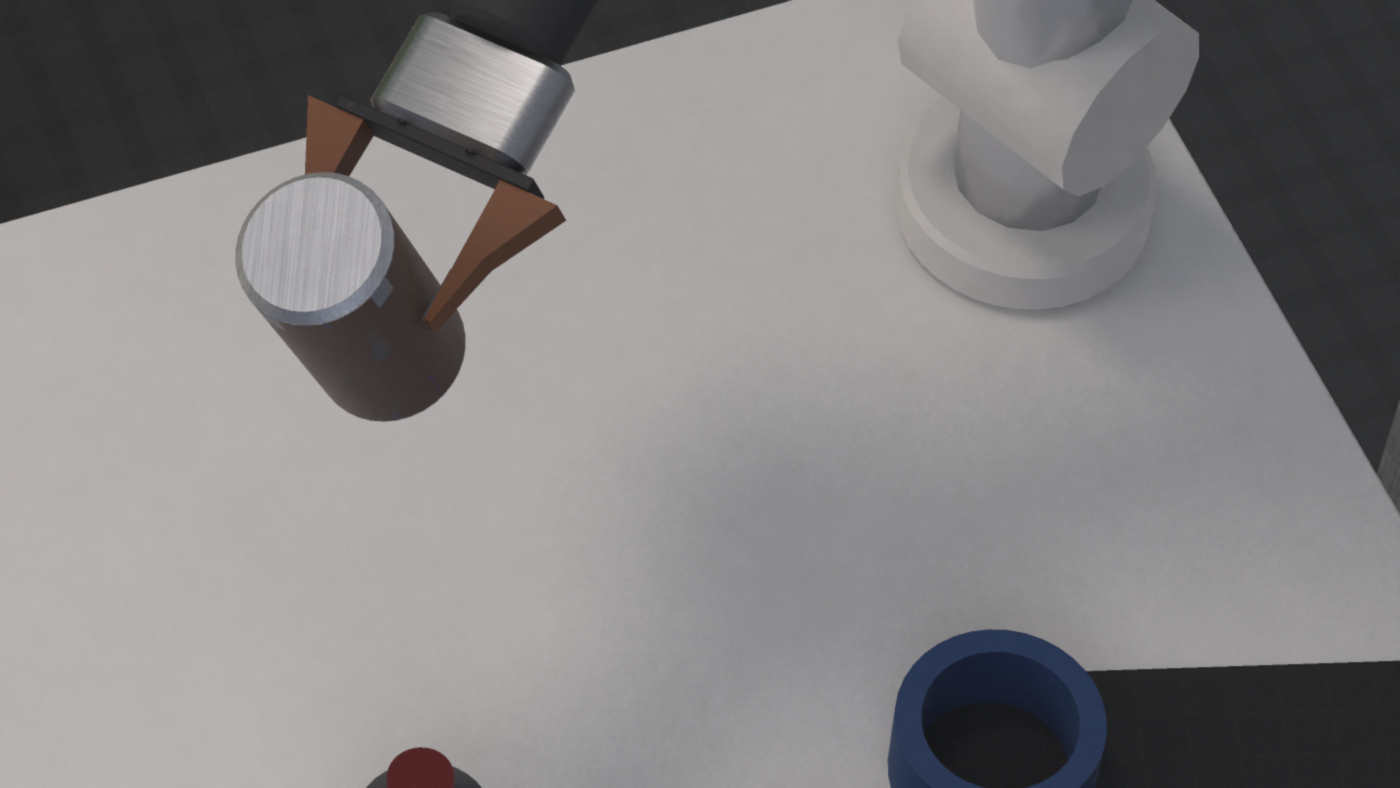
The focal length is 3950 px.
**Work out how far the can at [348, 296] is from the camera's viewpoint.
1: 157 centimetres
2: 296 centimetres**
1

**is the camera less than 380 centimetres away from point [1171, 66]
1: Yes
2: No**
1

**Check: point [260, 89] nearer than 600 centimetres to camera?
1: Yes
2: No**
1

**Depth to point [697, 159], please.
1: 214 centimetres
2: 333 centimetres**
1

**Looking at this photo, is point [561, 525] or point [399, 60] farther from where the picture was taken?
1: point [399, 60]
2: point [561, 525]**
2

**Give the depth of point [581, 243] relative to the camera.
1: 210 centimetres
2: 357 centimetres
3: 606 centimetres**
1

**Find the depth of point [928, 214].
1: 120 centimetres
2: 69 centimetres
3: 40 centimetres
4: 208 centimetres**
4

